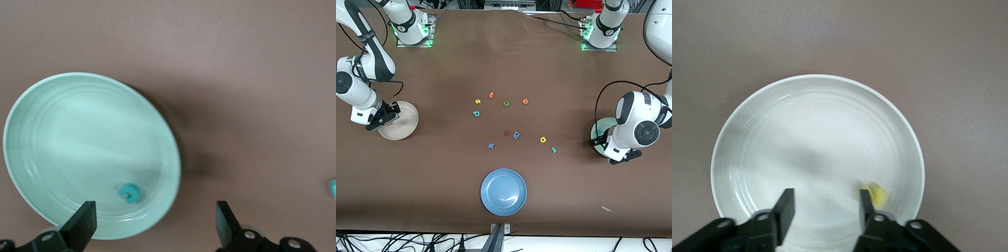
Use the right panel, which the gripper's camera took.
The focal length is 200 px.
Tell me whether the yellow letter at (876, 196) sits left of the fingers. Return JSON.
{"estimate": false}
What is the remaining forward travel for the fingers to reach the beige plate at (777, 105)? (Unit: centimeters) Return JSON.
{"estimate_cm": 3.8}
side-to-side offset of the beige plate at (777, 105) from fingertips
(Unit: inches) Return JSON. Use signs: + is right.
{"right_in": -1.9}
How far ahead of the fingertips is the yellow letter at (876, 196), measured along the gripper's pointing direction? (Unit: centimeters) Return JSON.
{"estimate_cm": 4.4}
